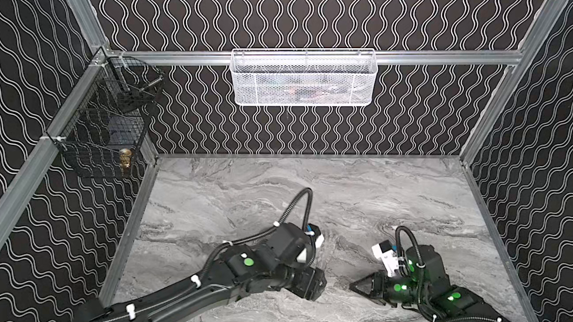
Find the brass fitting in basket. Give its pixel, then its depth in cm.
(125, 153), 82.4 cm
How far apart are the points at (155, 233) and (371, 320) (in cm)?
68.0
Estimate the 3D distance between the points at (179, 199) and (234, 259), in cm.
61.6
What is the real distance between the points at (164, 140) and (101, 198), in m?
0.336
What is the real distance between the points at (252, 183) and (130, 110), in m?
0.433
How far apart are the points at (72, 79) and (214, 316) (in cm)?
70.2
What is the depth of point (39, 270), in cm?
70.9
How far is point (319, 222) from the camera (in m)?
1.048
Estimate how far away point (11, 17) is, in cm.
63.1
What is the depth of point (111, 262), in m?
1.008
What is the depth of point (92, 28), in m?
0.863
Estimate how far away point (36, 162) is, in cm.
67.2
